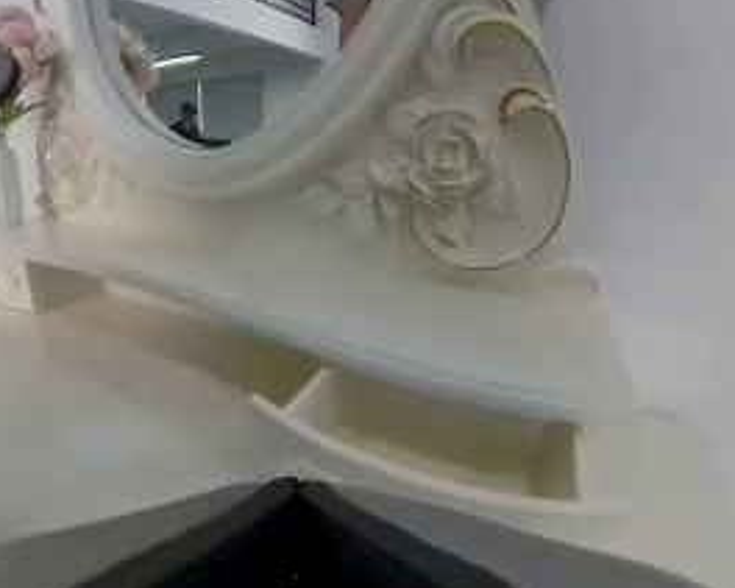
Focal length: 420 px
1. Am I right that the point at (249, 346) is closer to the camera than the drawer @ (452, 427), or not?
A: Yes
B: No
B: No
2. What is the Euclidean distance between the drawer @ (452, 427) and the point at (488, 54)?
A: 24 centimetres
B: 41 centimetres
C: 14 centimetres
A: 24 centimetres
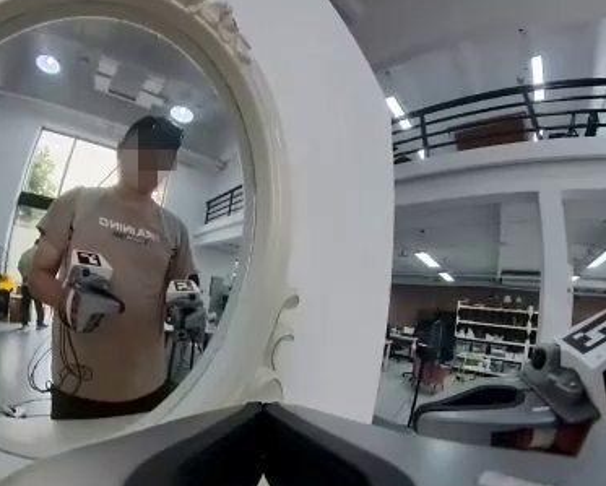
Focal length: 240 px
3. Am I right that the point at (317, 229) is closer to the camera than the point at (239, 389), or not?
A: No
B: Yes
A: No
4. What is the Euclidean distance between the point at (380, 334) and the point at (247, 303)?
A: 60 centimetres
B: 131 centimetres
A: 60 centimetres
